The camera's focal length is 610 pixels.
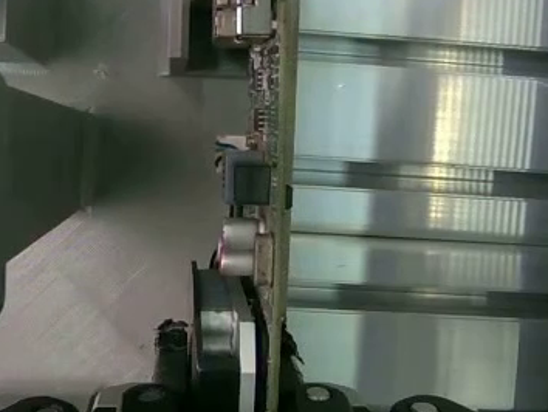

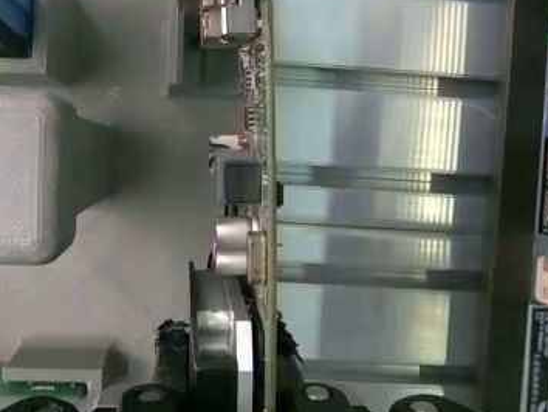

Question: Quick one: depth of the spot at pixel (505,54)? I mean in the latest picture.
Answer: That's 24.4 cm.

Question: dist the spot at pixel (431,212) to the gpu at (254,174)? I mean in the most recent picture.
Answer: 14.9 cm or so.

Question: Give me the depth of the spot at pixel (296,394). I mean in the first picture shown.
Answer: That's 11.5 cm.

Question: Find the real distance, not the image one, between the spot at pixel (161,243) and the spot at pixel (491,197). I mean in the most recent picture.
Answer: They're about 13.1 cm apart.

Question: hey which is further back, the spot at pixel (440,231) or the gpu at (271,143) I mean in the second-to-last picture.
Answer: The spot at pixel (440,231), I'd say.

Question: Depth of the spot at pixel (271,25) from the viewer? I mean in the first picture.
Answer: 10.7 cm.

